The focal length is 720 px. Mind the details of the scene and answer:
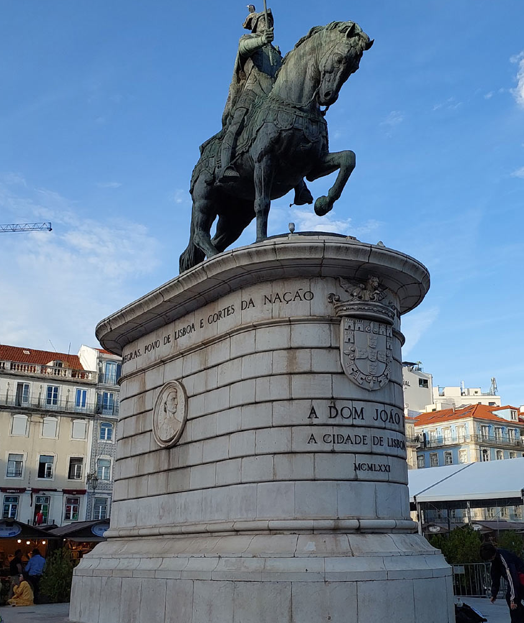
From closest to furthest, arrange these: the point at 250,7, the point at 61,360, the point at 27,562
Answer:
the point at 250,7 → the point at 27,562 → the point at 61,360

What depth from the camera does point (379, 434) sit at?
1205 centimetres

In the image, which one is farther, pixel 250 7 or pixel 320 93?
pixel 250 7

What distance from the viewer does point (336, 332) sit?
486 inches

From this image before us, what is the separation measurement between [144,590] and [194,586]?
66.3 inches

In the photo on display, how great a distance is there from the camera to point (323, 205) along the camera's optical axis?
14.7 meters

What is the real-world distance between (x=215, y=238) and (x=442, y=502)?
617 inches

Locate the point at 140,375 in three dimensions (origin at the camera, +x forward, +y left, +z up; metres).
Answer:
(16.40, 2.77, -1.45)

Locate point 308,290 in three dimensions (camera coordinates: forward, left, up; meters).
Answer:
(12.61, -0.81, 0.36)

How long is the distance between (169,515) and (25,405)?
159ft

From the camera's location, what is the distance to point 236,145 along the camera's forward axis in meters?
15.0

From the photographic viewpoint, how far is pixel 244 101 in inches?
598

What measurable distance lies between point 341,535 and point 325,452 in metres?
1.29

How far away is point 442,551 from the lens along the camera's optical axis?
838 inches

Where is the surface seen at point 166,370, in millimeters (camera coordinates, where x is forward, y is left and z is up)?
(15269, 2034, -1244)

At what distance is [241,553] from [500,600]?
1074cm

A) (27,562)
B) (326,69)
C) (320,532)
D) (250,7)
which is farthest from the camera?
(27,562)

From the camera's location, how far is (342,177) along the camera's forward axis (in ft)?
47.1

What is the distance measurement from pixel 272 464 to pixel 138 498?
15.5ft

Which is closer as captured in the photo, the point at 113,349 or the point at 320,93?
the point at 320,93

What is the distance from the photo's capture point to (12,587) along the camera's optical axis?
67.9ft

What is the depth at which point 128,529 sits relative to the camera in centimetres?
1527

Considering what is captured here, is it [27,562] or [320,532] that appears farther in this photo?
[27,562]
